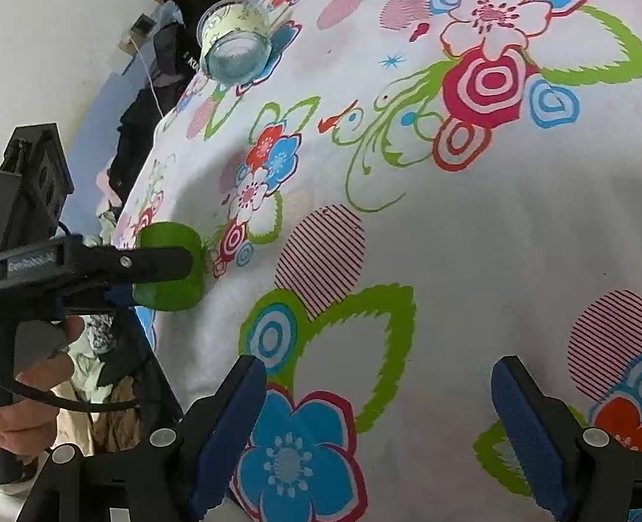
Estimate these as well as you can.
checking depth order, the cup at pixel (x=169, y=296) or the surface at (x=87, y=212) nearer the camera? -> The closer one is the cup at pixel (x=169, y=296).
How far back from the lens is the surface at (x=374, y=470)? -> It's 13.3 cm away.
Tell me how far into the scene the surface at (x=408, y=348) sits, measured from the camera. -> I'd say 14.0 cm.
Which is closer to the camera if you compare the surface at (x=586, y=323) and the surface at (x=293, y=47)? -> Going with the surface at (x=586, y=323).
